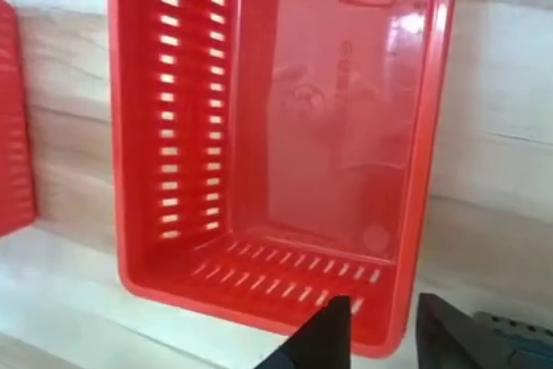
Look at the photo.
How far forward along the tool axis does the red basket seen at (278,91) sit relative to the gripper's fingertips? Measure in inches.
The approach depth from the fingertips to the red basket seen at (278,91) is about 4.8 in.
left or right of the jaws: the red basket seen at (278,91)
The lateral correction needed for the red basket seen at (278,91) is to the left.
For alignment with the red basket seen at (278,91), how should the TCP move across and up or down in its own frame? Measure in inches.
The sideways and vertical offset from the gripper's axis to the red basket seen at (278,91) is 1.5 in left and 2.0 in up.
